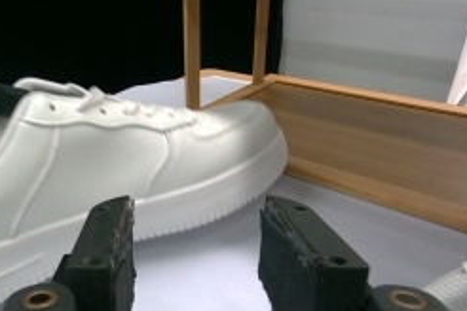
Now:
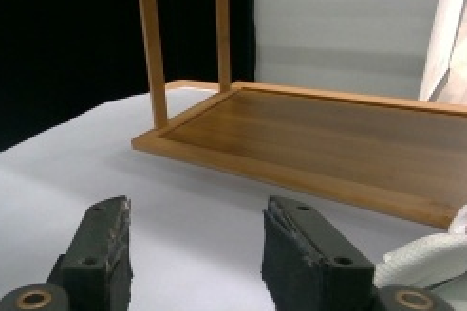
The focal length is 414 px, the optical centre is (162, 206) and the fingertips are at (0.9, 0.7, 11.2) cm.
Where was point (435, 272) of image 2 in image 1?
out of view
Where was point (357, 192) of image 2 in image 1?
[397, 196]
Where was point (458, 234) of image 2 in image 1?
out of view
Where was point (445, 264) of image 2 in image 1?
out of view
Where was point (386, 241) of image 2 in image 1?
[430, 249]
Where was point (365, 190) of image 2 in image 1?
[405, 194]
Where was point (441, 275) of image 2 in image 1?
out of view
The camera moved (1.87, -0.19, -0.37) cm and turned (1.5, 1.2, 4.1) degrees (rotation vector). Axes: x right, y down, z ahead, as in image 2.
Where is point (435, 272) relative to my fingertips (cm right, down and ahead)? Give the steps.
Same point in image 1: out of view, so can't triangulate
Depth by eye ~ 13.1 cm
Right of the camera = (x - centre x) * depth / focal length = (435 - 162) * 13.1 / 414 = 8.6 cm
Down from the camera = (y - centre y) * depth / focal length = (272 - 206) * 13.1 / 414 = 2.1 cm
From the fingertips = (right, down, depth) - fingertips = (8.6, 2.1, 13.1) - (0.9, 0.7, 11.2) = (7.7, 1.4, 1.9) cm
Between the fingers? no
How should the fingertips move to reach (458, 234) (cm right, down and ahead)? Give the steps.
Same point in image 1: out of view, so can't triangulate
Depth by eye ~ 13.6 cm
Right of the camera = (x - centre x) * depth / focal length = (458 - 162) * 13.6 / 414 = 9.7 cm
Down from the camera = (y - centre y) * depth / focal length = (234 - 206) * 13.6 / 414 = 0.9 cm
From the fingertips = (right, down, depth) - fingertips = (9.7, 0.9, 13.6) - (0.9, 0.7, 11.2) = (8.8, 0.2, 2.4) cm
Between the fingers? no
